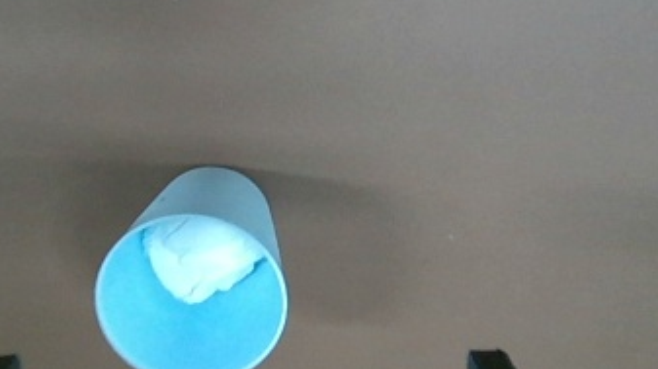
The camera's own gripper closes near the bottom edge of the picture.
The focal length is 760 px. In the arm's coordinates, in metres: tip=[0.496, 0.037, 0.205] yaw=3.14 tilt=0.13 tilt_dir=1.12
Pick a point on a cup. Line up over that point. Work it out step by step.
Cup: at (207, 342)
Going straight down, the gripper lands at: (295, 111)
Offset right in the image: about -0.036 m
Offset up in the image: about -0.089 m
Image right, in the arm's axes = (cos(yaw), sin(yaw)) = (cos(3.14), sin(3.14)) = (-1.000, 0.002)
Image up, in the arm's axes = (-sin(yaw), cos(yaw)) = (-0.002, -1.000)
Move = offset right * image right + offset up * image up = -0.036 * (-1.000, 0.002) + (-0.089) * (-0.002, -1.000) = (0.036, 0.089) m
Target = tip + move = (0.496, 0.037) + (0.036, 0.089) = (0.532, 0.126) m
Length of the move = sqrt(0.036^2 + 0.089^2) = 0.096 m
Already lined up (within 0.02 m)? 0.096 >= 0.02, so no
